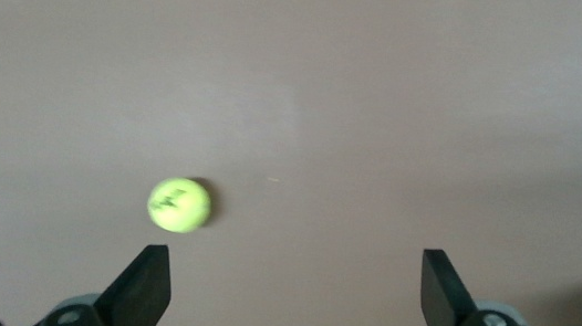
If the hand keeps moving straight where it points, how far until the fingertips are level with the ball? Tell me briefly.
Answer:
The approach-axis offset between the TCP and the ball is 359mm.
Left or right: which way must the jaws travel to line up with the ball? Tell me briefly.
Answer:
In this image, the ball sits on the gripper's left.
